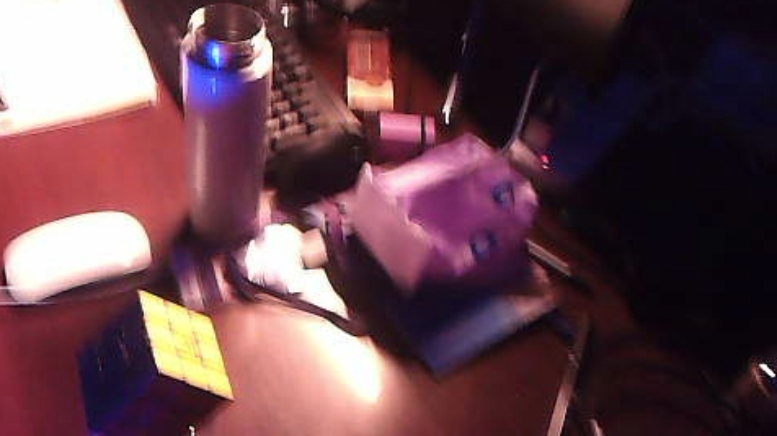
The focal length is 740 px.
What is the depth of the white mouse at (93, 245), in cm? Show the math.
Physical size ≈ 11.5 cm
Opposite edges: (5, 272), (144, 231)
Size in pixels = √((144 - 5)² + (272 - 231)²) = 145 px
Depth = focal length × physical size / size in pixels = 740 × 11.5 / 145 = 58.7 cm
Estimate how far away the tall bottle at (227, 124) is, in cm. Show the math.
Physical size ≈ 6.2 cm
Opposite edges: (185, 124), (265, 124)
Size in pixels = 265 - 185 = 80 px
Depth = focal length × physical size / size in pixels = 740 × 6.2 / 80 = 57.4 cm
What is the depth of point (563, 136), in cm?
75.8
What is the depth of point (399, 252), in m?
0.595
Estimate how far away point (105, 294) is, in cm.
60.3
